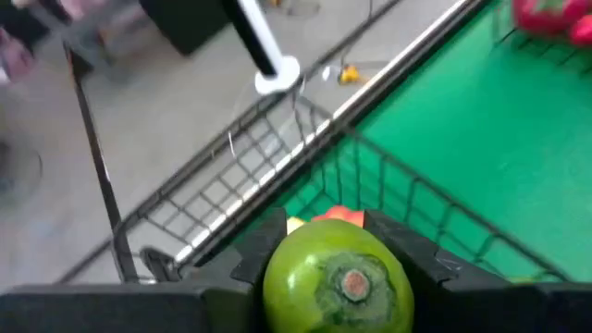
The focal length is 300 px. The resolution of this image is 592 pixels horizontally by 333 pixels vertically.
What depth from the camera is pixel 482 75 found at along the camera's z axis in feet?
1.225

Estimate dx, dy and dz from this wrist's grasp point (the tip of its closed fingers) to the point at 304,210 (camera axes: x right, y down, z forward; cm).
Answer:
(-0.3, 3.1, 25.5)

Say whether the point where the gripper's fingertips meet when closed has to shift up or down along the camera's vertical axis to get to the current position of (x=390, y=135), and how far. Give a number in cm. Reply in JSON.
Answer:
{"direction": "up", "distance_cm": 6.2}

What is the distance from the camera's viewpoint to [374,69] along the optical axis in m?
1.634

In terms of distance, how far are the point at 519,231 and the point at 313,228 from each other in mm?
284

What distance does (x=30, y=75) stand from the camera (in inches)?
139.10

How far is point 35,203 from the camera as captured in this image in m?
2.139

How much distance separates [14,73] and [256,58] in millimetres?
3398

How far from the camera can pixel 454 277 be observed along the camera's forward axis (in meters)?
0.060

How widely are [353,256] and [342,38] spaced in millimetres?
2023

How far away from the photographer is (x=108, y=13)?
2.354 metres

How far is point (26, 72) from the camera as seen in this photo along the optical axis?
11.774 feet

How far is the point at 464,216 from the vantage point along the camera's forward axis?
298 millimetres

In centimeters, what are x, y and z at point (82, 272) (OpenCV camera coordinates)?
(-118.3, 56.4, 162.4)

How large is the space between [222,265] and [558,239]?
0.317m

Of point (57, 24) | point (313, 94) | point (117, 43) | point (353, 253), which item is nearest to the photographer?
point (353, 253)

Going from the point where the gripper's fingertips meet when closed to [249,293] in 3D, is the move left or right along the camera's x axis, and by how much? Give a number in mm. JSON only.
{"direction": "left", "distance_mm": 19}

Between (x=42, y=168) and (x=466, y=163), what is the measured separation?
3.017m

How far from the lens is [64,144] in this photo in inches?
95.81

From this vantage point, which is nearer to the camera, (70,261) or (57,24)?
(70,261)

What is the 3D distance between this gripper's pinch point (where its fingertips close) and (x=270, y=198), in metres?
0.272

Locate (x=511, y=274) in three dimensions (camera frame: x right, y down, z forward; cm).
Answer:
(18.7, 9.2, 26.1)

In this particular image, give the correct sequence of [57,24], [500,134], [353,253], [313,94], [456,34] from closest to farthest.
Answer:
[353,253], [500,134], [456,34], [313,94], [57,24]

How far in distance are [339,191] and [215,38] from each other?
244.4 centimetres

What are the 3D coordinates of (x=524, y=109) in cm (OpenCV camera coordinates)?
(25.2, -6.7, 33.2)

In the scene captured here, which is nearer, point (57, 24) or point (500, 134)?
point (500, 134)

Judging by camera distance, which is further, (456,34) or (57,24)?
(57,24)
